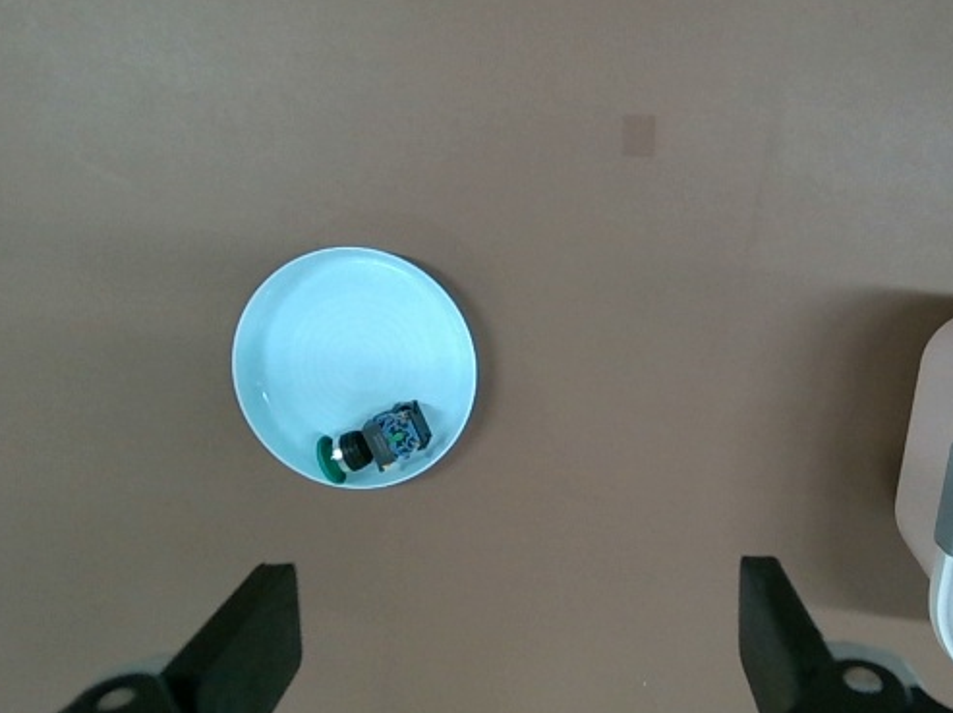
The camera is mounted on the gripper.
[request] how far left or right do the fingers have to go to be in line with the light blue plate near <346, 335>
A rough figure will do. Use a full sentence.
[reply] The side-to-side move that centers the gripper on the light blue plate near <346, 335> is 161 millimeters to the left.
[request] How far ahead along the tool axis is the light blue plate near <346, 335> from the TCP? A rough figure will do. Use a full sentence.
[reply] Looking down the gripper's axis, the fingertips are behind the light blue plate near <346, 335> by 408 millimeters.
